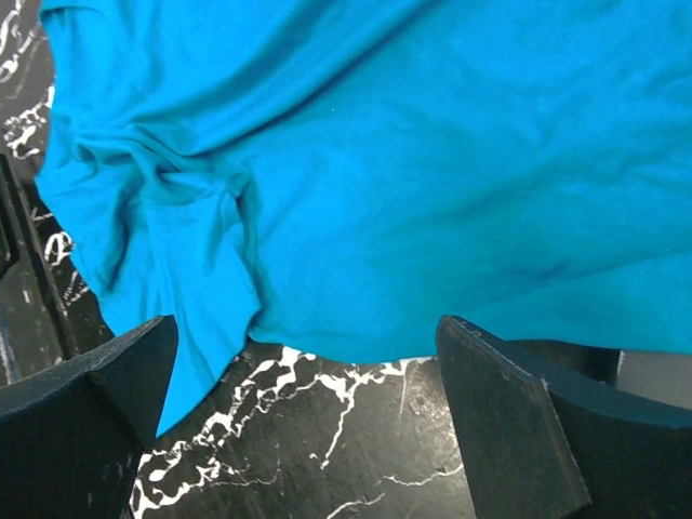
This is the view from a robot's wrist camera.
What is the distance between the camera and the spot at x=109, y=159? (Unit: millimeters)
335
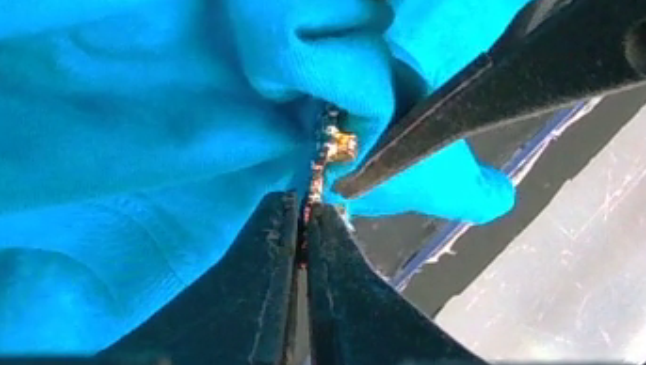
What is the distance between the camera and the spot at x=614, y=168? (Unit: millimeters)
437
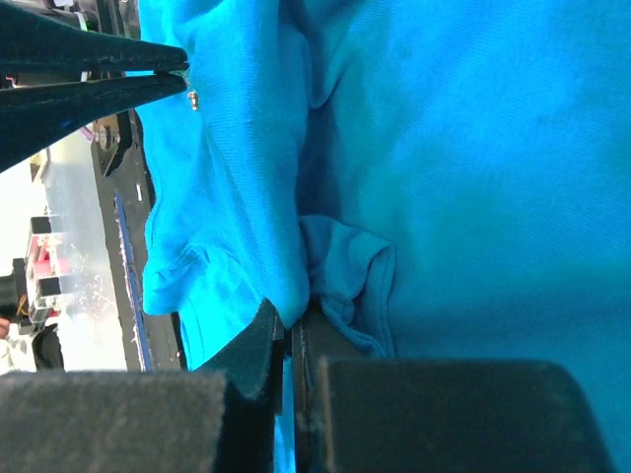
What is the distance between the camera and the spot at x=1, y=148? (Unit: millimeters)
90
